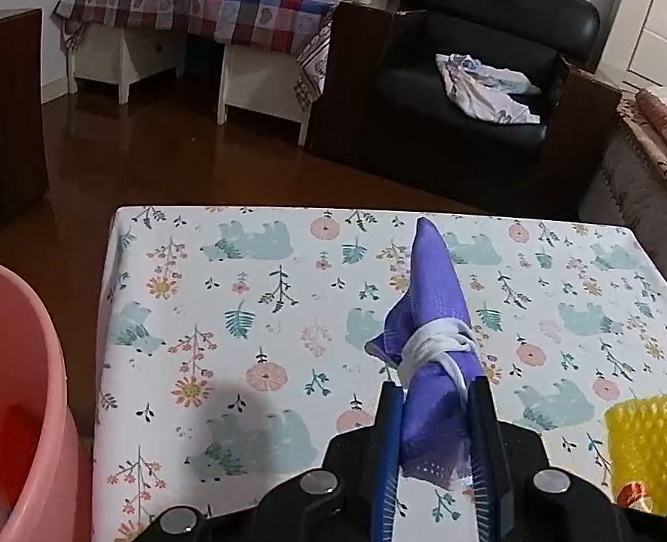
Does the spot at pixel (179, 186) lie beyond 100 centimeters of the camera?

yes

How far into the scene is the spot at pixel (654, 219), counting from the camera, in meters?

around 0.797 meters

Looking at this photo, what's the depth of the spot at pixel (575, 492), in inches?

around 2.6 inches

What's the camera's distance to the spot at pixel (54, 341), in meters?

around 0.201 meters

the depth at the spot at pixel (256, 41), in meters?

around 1.423 meters

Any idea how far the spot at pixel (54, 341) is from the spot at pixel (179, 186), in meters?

around 1.198 meters

